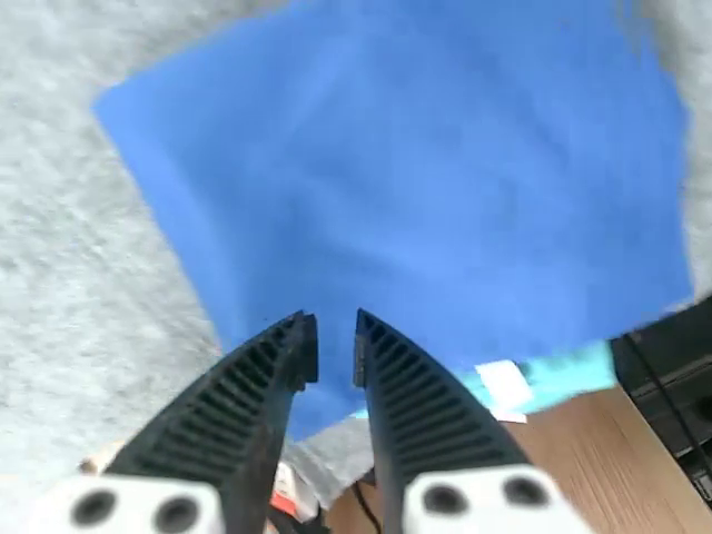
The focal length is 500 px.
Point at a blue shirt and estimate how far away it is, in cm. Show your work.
Location: (423, 189)
Endpoints: (179, 258), (679, 96)
Apparent size = sqrt((679 - 179)^2 + (258 - 96)^2) = 526 px
Actual size: about 21.0 cm
Distance = focal length * actual size / apparent size = 500 * 21.0 / 526 = 20.0 cm
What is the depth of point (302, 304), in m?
0.230
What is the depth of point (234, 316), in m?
0.235
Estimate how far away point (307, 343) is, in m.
0.128
